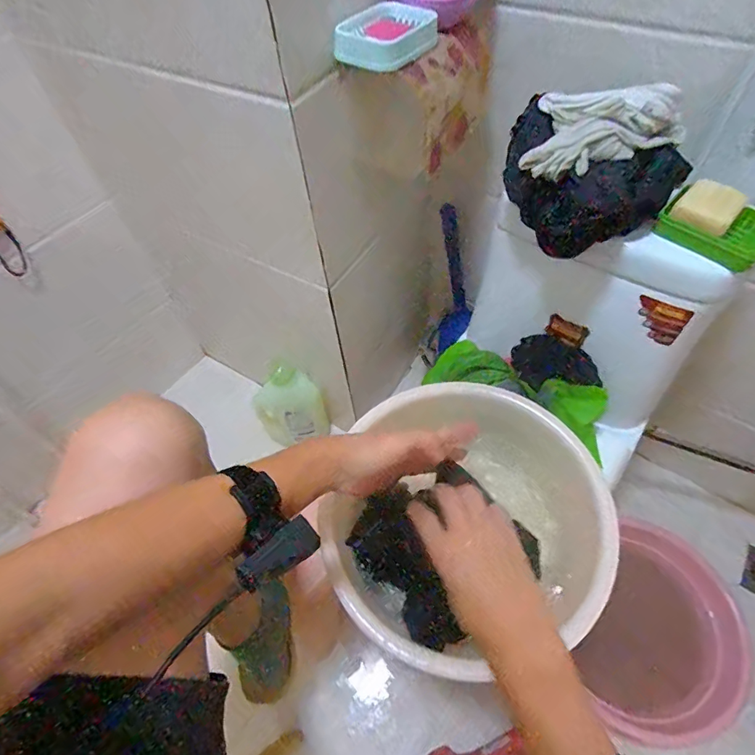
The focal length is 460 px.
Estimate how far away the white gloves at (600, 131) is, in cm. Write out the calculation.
Endpoints: (521, 155), (681, 141)
True span ≈ 18.7 cm
Apparent span = sqrt((681 - 521)^2 + (155 - 141)^2) = 161 px
Depth = focal length * true span / apparent span = 460 * 18.7 / 161 = 53.4 cm
